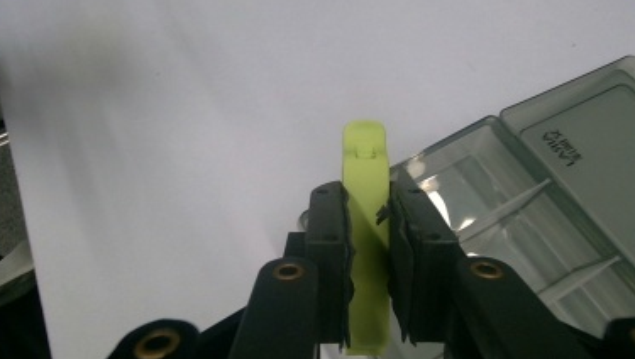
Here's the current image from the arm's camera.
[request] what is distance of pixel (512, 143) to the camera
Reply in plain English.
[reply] The distance between the lens and pixel (512, 143) is 8.2 inches.
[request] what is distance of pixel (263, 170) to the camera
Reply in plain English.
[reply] The distance between the lens and pixel (263, 170) is 10.1 inches.
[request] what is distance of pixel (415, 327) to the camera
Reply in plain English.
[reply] The distance between the lens and pixel (415, 327) is 2.8 inches.
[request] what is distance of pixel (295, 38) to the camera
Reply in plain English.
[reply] The distance between the lens and pixel (295, 38) is 12.1 inches.
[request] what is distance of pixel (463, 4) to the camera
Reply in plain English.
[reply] The distance between the lens and pixel (463, 4) is 12.1 inches.
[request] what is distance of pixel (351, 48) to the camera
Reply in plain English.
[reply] The distance between the lens and pixel (351, 48) is 11.7 inches.
